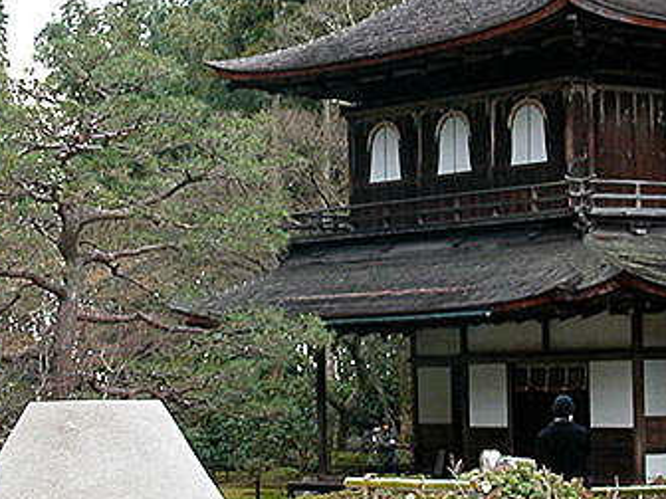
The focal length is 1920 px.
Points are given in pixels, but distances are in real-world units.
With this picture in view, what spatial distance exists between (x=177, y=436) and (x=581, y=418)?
391 inches

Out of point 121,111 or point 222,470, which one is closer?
point 121,111

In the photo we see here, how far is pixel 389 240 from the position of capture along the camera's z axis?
29.8 meters

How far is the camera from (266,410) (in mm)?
27415

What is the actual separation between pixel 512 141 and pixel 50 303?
7.85 meters

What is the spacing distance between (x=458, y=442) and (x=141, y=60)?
301 inches

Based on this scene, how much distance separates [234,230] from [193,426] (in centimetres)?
865

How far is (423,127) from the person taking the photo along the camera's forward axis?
29.9 metres

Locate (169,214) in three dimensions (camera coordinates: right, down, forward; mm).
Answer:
(-2185, -463, 25625)

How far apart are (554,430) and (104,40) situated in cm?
1052

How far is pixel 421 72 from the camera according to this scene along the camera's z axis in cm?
2963

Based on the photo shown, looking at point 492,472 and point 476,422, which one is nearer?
point 492,472

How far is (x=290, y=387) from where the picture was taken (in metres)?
29.6

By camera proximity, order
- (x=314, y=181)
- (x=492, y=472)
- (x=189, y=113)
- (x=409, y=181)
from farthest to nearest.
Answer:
(x=314, y=181) > (x=409, y=181) > (x=189, y=113) > (x=492, y=472)

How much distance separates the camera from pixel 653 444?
2588 cm

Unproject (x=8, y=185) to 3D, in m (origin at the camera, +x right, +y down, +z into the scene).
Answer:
(-4.24, -0.84, 25.09)

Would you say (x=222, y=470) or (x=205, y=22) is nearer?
(x=222, y=470)

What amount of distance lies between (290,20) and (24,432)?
2869cm

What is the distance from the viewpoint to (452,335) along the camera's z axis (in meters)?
28.7

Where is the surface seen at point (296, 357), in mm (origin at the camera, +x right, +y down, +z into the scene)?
(-506, 1492, 26464)

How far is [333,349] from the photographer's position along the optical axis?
36928mm

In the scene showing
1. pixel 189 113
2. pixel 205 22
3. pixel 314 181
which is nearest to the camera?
pixel 189 113

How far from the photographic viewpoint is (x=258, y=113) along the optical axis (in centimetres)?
4212
